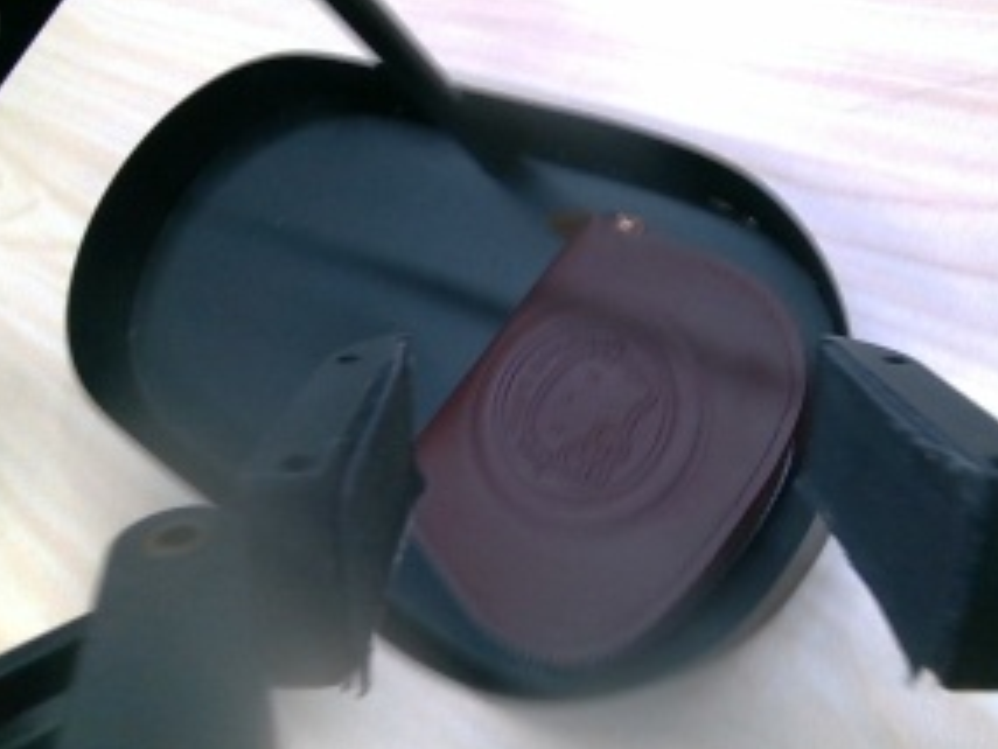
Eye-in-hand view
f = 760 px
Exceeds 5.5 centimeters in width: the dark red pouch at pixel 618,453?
yes
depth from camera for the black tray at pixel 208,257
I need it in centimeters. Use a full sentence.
In camera coordinates, the black tray at pixel 208,257 has a depth of 31.3 centimeters.
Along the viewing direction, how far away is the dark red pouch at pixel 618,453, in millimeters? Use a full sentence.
The camera is separated from the dark red pouch at pixel 618,453 by 183 millimeters.
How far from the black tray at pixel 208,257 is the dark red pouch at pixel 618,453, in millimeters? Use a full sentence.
A string stretched from the dark red pouch at pixel 618,453 to the black tray at pixel 208,257 would measure 212 millimeters.
